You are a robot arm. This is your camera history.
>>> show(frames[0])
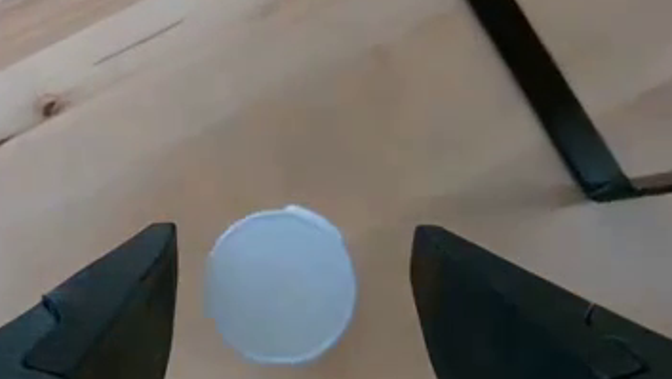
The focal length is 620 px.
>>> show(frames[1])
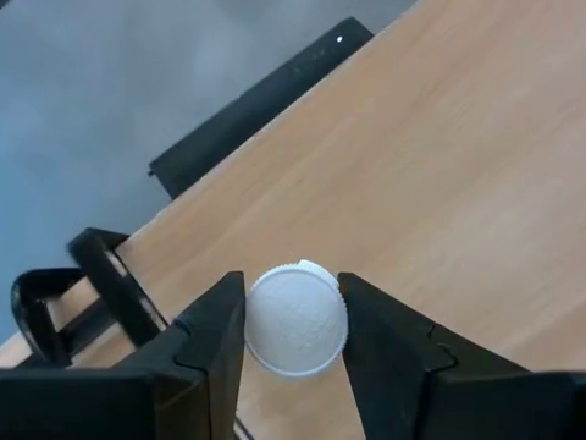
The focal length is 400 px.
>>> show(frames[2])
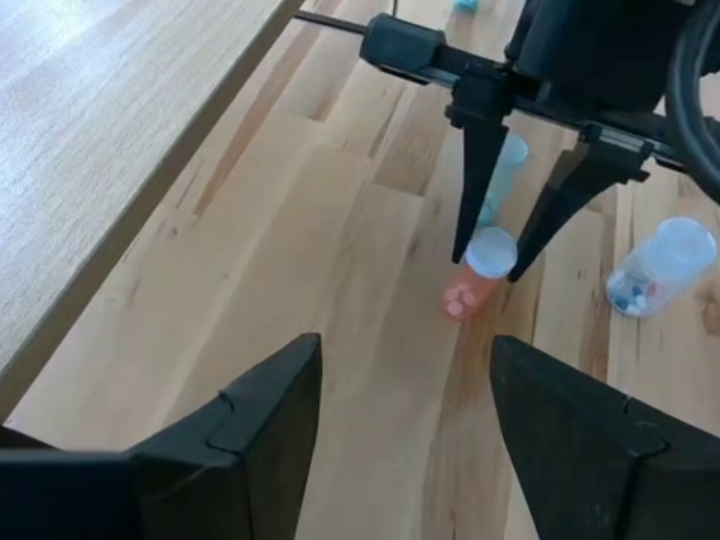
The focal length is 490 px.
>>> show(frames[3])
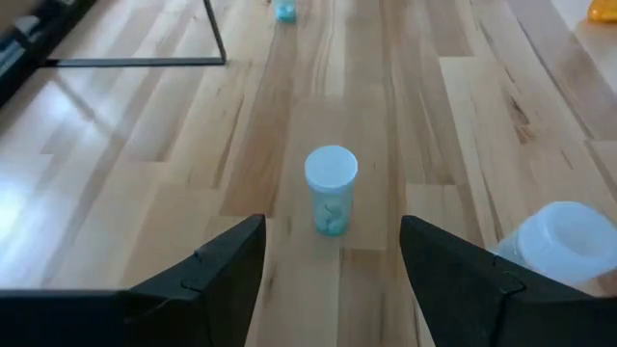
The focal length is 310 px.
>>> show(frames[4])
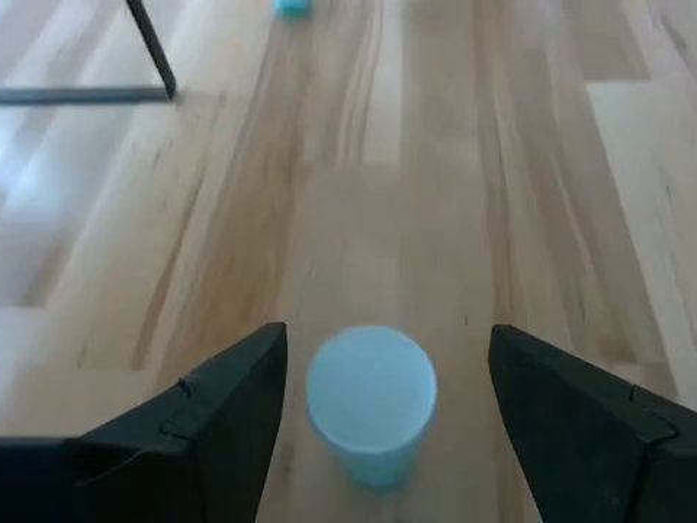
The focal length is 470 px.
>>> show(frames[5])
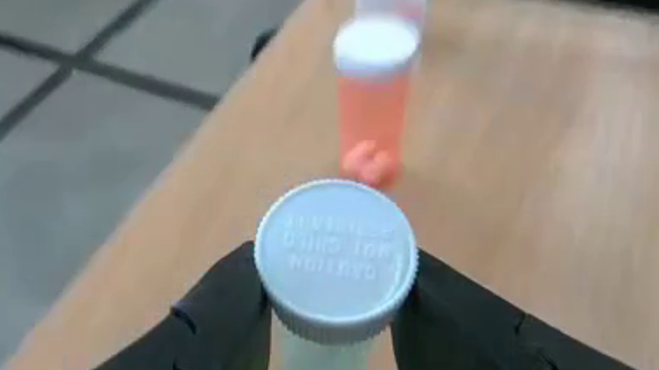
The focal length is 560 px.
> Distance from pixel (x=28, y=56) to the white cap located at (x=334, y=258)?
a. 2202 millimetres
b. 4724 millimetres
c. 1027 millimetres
a
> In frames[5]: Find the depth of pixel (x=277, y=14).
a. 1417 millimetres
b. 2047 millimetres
b
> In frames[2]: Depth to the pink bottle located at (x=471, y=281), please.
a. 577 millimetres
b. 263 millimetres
b
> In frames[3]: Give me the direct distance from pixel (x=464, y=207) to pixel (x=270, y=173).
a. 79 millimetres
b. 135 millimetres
b
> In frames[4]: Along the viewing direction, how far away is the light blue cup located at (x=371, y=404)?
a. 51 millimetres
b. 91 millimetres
b
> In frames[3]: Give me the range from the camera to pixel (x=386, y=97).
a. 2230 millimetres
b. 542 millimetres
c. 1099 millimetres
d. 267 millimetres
d
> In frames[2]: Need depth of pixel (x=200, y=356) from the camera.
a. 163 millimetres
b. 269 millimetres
b
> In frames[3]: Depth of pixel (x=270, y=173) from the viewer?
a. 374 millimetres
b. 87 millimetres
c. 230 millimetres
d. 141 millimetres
c
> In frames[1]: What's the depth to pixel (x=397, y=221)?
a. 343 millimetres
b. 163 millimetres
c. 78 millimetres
b
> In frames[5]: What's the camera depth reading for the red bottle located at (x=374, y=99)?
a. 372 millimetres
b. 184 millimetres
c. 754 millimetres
b
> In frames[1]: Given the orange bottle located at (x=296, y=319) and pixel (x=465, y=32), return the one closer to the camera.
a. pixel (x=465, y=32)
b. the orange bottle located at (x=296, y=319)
b
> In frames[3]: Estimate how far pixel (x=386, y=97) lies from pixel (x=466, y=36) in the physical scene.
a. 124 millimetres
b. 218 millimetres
a
